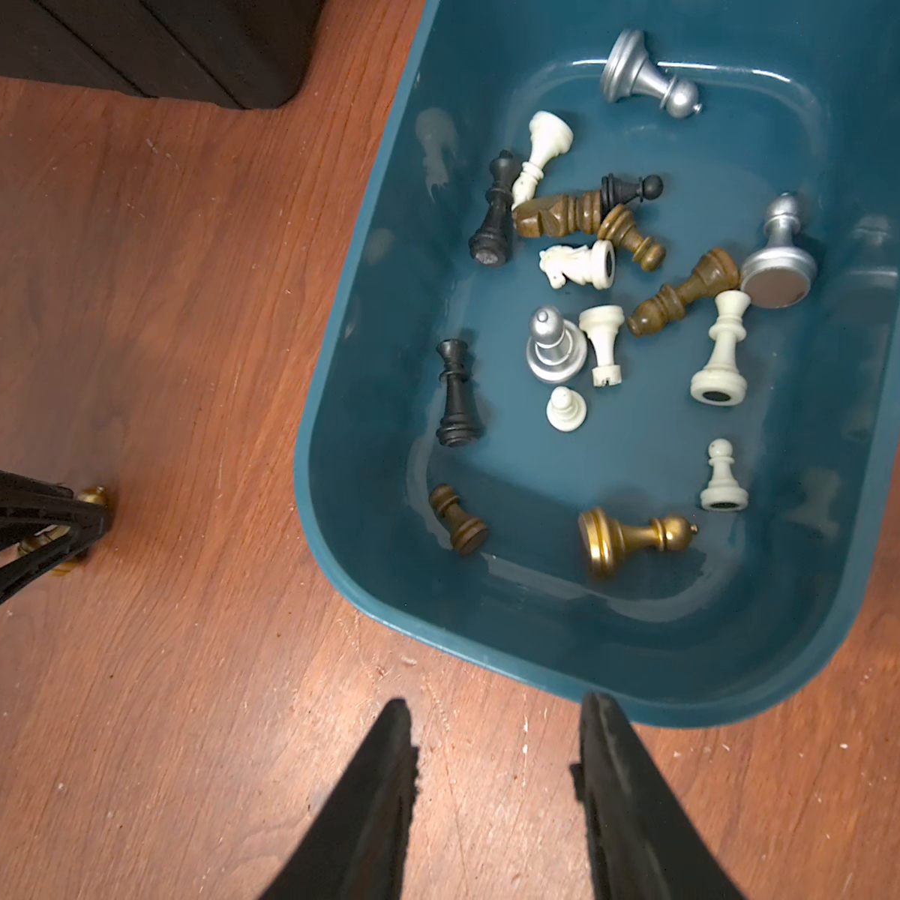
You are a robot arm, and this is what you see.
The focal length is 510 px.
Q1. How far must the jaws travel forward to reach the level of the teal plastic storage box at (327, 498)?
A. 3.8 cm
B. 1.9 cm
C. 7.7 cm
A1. C. 7.7 cm

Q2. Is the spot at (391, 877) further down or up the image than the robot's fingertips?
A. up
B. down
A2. B. down

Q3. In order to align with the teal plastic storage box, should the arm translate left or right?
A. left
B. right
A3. A. left

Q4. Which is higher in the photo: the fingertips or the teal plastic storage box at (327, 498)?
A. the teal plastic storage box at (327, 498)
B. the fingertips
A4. A. the teal plastic storage box at (327, 498)

